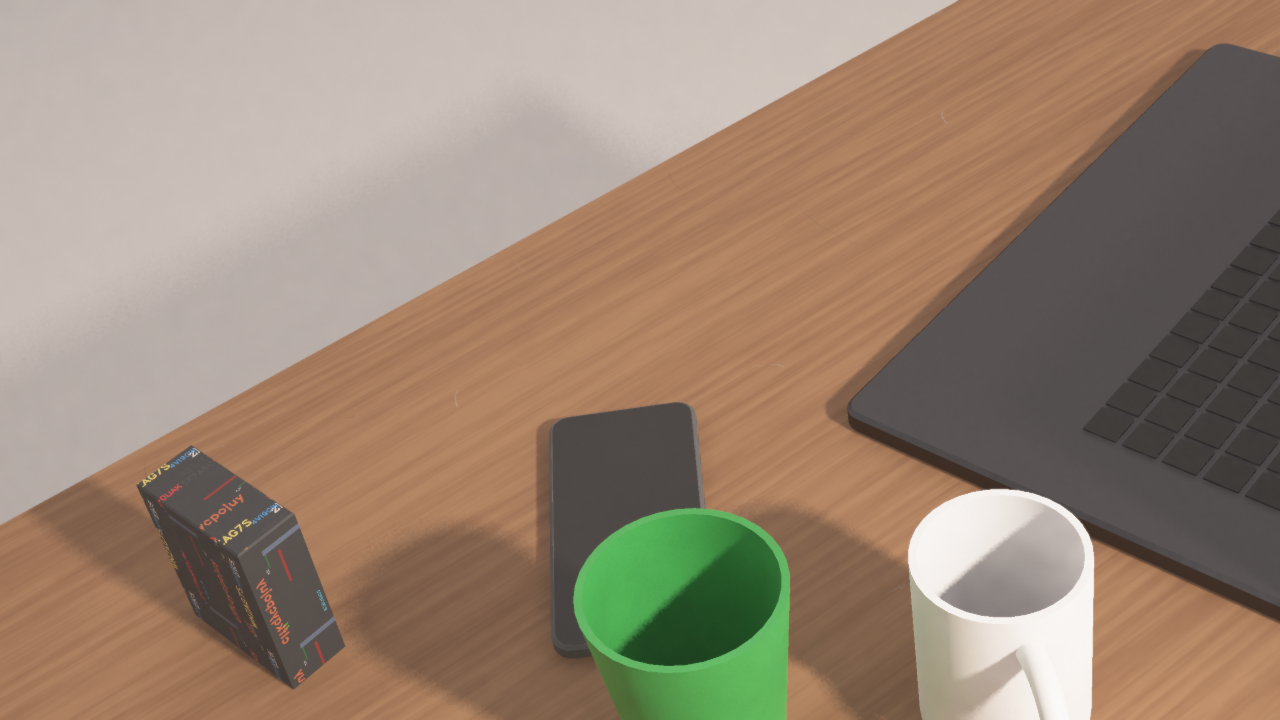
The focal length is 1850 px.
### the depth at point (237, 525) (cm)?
74.1 cm

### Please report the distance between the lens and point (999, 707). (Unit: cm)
67.4 cm

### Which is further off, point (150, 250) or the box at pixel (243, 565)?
Point (150, 250)

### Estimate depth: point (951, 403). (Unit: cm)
83.7 cm

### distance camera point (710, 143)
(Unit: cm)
104.2 cm

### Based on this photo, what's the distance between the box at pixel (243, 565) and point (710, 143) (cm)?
42.0 cm

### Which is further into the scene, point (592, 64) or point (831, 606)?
Point (592, 64)

